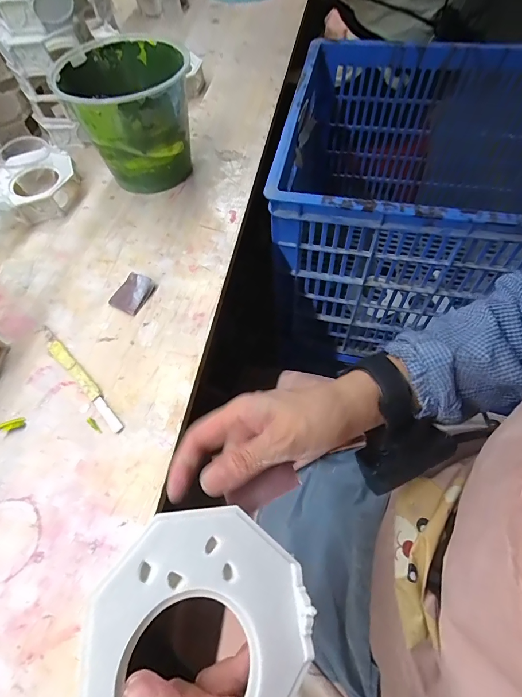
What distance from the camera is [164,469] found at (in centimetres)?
33.0

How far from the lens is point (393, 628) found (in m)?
0.28

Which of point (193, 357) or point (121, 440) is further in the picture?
point (193, 357)

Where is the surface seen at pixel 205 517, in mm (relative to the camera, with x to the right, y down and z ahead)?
(-33, 100, 216)

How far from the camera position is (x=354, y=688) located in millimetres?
299

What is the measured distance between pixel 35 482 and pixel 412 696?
0.35 meters

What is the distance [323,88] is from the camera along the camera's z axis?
74.0 centimetres

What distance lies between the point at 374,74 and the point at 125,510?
36.03 inches

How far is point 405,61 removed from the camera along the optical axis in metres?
0.70

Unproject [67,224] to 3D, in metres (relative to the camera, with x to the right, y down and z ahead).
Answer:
(-0.266, -0.170, 0.498)

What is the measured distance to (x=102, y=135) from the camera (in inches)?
17.31

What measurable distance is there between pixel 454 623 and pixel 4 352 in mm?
457

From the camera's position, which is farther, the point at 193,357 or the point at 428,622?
the point at 193,357

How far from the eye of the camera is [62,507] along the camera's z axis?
0.32 m

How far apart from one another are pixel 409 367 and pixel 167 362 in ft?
0.79

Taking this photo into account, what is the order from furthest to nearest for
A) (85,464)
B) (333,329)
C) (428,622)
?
(333,329)
(85,464)
(428,622)

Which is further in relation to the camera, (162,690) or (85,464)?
(85,464)

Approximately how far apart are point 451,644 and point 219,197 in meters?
0.51

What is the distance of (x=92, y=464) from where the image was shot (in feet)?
1.10

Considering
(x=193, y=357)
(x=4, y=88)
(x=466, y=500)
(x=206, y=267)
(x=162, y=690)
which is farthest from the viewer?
(x=4, y=88)

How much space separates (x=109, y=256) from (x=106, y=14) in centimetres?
50.4

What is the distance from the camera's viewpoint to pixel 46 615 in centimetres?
28.0

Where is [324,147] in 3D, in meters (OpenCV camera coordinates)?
(0.149, -0.472, 0.853)
